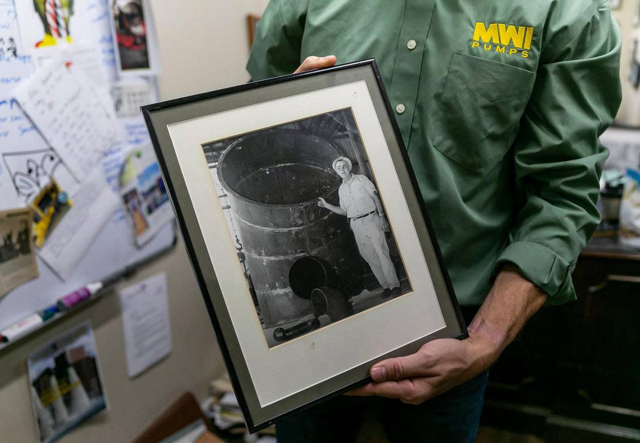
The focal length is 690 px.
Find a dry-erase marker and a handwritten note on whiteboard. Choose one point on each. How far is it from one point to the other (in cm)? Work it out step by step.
Dry-erase marker: pixel (78, 296), depth ≈ 145.3 cm
Handwritten note on whiteboard: pixel (68, 115), depth ≈ 141.1 cm
Offset in the image plane ≈ 37.2 cm
Depth offset = 145.3 − 141.1 = 4.2 cm
Straight-line distance = √(offset in the image plane² + depth offset²) = √(37.2² + 4.2²) = 37.4 cm
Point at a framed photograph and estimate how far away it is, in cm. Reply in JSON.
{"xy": [303, 233], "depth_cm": 89.0}
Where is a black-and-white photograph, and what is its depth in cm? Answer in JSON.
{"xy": [306, 223], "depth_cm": 89.2}
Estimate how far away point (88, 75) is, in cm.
146.6
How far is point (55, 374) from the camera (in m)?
1.47
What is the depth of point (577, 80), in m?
1.00
